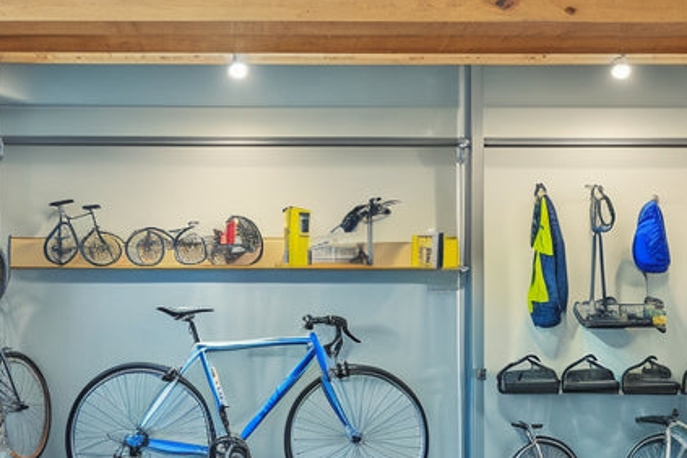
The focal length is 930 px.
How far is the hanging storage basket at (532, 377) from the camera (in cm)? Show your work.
Edges: (496, 379), (559, 378)
Actual size ~ 37.3 cm
Size in the image = sqrt((559 - 496)**2 + (379 - 378)**2) = 63 px
Distance from the camera = focal length * actual size / size in the image = 930 * 37.3 / 63 = 550.6 cm
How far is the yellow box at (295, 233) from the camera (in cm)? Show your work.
Edges: (296, 206), (296, 267)
Actual size ~ 35.7 cm
Size in the image = 267 - 206 = 61 px
Distance from the camera = focal length * actual size / size in the image = 930 * 35.7 / 61 = 544.3 cm
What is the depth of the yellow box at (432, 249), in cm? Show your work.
Edges: (410, 250), (459, 250)
Actual size ~ 29.0 cm
Size in the image = 459 - 410 = 49 px
Distance from the camera = focal length * actual size / size in the image = 930 * 29.0 / 49 = 550.4 cm
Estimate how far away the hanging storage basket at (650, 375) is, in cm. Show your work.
Edges: (621, 385), (680, 385)
Actual size ~ 35.6 cm
Size in the image = 680 - 621 = 59 px
Distance from the camera = focal length * actual size / size in the image = 930 * 35.6 / 59 = 561.2 cm
